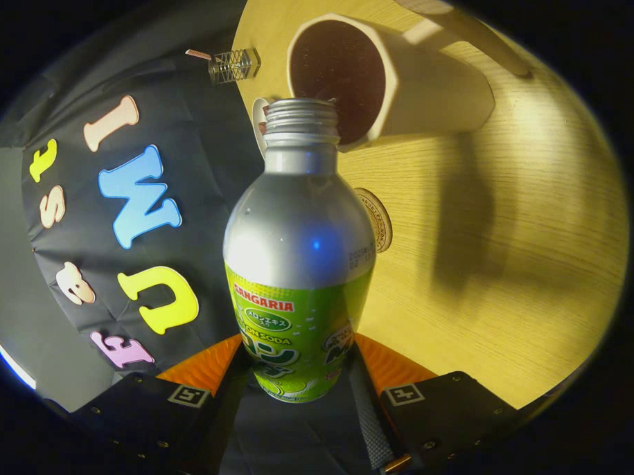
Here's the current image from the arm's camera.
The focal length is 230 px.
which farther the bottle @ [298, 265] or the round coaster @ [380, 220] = The round coaster.
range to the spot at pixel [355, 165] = 30.1 cm.
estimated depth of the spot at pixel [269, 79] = 35.6 cm.
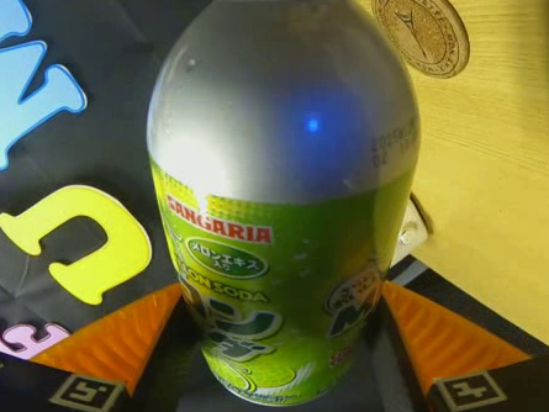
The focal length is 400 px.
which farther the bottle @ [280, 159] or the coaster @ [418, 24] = The coaster.
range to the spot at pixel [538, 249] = 39.5 cm.
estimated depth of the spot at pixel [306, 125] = 7.1 cm.
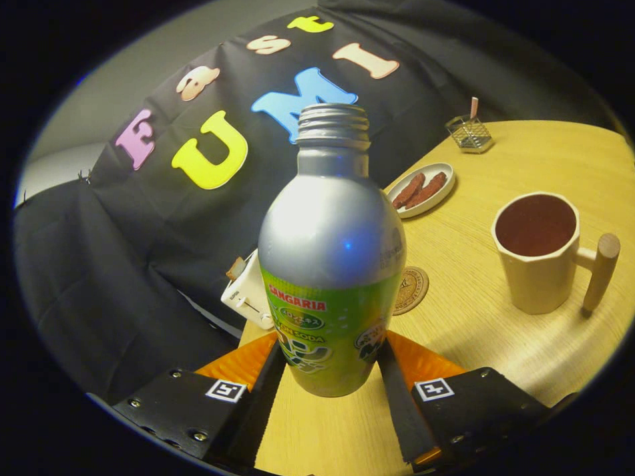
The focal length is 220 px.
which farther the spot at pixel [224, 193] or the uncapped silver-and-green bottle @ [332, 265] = The spot at pixel [224, 193].
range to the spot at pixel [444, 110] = 66.8 cm.
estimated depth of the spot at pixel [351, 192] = 7.6 cm.
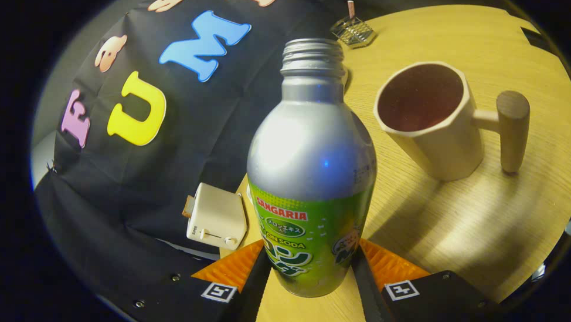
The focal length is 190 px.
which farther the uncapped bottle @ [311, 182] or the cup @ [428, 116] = The cup.
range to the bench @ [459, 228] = 11.8 cm.
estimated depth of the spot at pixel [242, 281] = 8.5 cm.
